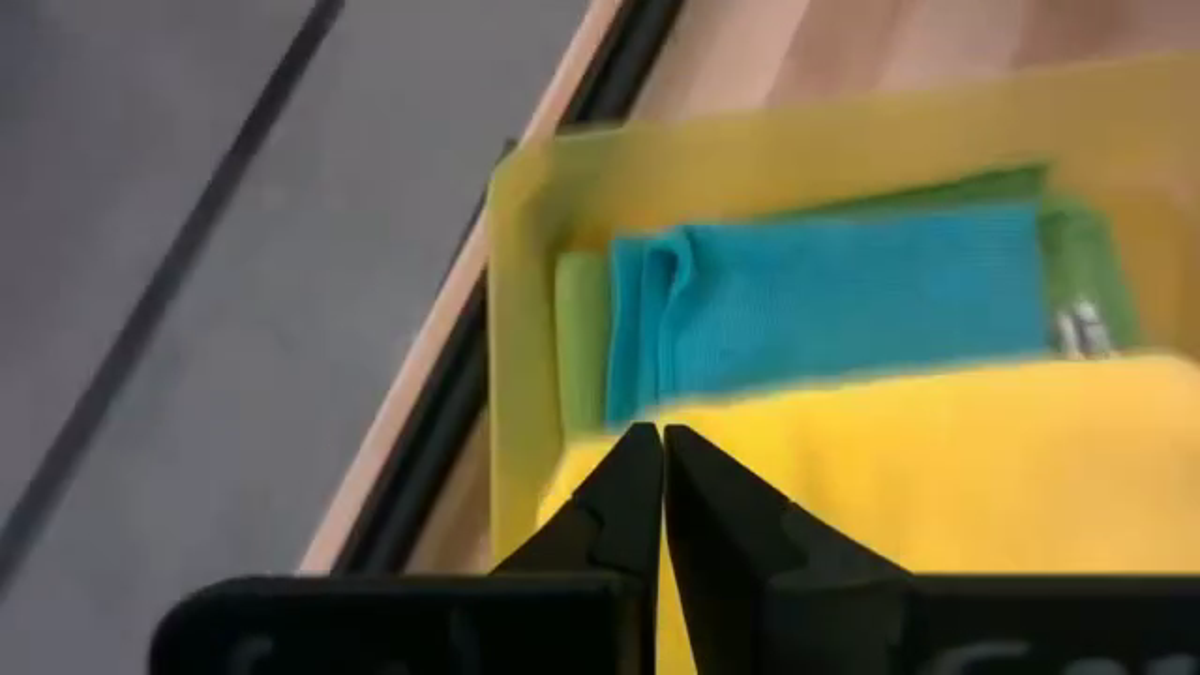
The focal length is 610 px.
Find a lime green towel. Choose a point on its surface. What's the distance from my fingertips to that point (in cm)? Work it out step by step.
Where the fingertips would meet: at (661, 450), depth ≈ 11.0 cm
Lime green towel: at (584, 338), depth ≈ 21.6 cm
Ahead = object depth − fingertip depth = 21.6 − 11.0 = 10.6 cm
Right of the fingertips ≈ -1.8 cm
Down from the fingertips ≈ -2.1 cm
Total distance = √(ahead² + right² + down²) = √(10.6² + (-1.8)² + (-2.1)²) = 11.0 cm
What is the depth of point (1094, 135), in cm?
21.4
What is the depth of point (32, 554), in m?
1.214
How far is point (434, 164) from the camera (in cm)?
124.6
